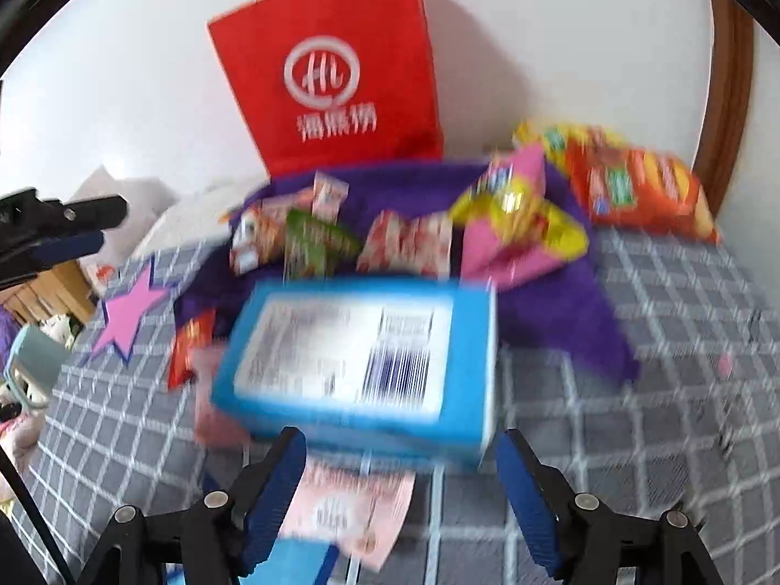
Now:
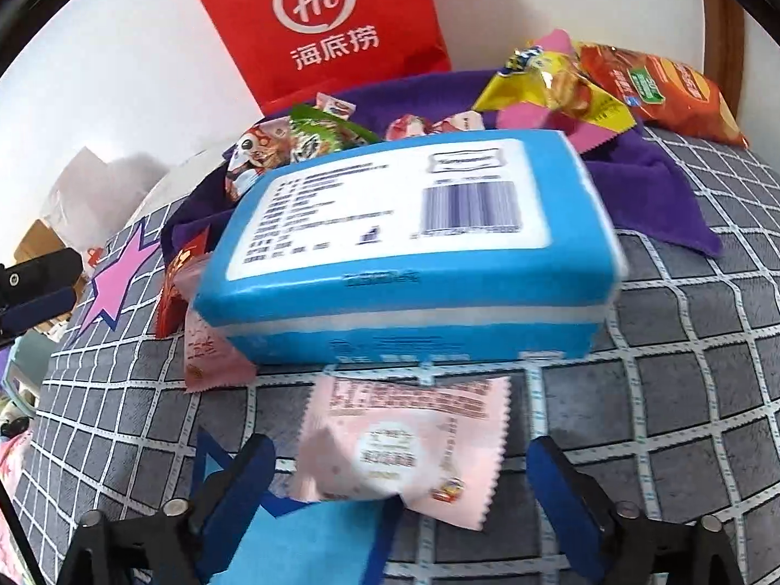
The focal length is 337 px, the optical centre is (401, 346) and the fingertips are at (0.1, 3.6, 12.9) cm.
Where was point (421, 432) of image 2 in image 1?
[354, 505]
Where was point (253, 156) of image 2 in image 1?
[254, 241]
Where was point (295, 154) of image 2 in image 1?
[288, 260]
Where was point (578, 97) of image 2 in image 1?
[534, 228]
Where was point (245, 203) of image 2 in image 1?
[247, 317]
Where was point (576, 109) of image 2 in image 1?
[530, 239]
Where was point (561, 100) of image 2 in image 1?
[515, 234]
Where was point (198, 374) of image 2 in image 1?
[205, 433]
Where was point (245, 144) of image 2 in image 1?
[248, 225]
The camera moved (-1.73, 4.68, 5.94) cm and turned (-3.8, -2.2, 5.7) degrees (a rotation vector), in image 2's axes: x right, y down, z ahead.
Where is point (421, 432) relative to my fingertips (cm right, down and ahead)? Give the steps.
Match in image 1: (354, 505)
Lens distortion: too large to triangulate
Depth ≈ 10.8 cm
Right of the camera = (x - centre x) * depth / focal length = (421 - 401) * 10.8 / 337 = 0.6 cm
Down from the camera = (y - centre y) * depth / focal length = (432 - 346) * 10.8 / 337 = 2.8 cm
Offset = (right, down, depth) - fingertips = (0.6, 2.8, 10.8) - (0.1, 3.6, 12.9) = (0.5, -0.8, -2.1) cm
Between the fingers? maybe
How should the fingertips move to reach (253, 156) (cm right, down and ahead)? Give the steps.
Match in image 1: (254, 241)
Lens distortion: too large to triangulate
Depth ≈ 21.1 cm
Right of the camera ≈ -11.4 cm
Down from the camera ≈ -14.6 cm
Offset = (right, down, depth) - fingertips = (-11.4, -14.6, 21.1) - (0.1, 3.6, 12.9) = (-11.5, -18.2, 8.2) cm
Between the fingers? no
